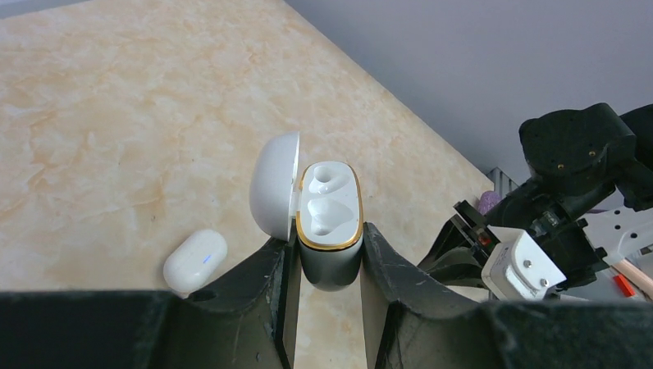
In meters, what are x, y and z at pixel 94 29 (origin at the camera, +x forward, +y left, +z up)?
(0.433, 0.285, 0.190)

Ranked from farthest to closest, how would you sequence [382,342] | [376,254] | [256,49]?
[256,49] > [376,254] > [382,342]

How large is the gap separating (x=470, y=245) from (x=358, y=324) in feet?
0.509

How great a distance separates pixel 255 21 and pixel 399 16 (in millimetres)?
300

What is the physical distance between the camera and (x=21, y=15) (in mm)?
391

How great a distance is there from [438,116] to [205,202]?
61.5 centimetres

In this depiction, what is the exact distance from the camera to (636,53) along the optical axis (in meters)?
0.621

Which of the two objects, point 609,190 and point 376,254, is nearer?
point 376,254

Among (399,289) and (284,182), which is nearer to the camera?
(399,289)

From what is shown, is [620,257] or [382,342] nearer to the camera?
[382,342]

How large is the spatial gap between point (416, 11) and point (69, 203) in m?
0.683

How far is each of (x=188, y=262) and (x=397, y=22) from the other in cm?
64.9

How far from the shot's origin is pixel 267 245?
0.112 metres

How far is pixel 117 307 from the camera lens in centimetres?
3.4

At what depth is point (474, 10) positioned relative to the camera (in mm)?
675

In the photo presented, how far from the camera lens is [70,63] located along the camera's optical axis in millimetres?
390

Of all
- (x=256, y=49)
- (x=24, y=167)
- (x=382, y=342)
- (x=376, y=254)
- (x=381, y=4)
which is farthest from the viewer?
(x=381, y=4)

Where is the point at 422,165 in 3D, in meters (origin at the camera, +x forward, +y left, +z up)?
(0.666, -0.180, 0.036)

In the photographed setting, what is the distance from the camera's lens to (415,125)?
0.740 meters

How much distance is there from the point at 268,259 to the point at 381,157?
0.528 m

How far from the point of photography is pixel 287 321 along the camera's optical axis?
0.319 ft

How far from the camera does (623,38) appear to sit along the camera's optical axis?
616 millimetres

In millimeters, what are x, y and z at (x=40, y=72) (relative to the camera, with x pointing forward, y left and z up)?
(365, 296, 116)
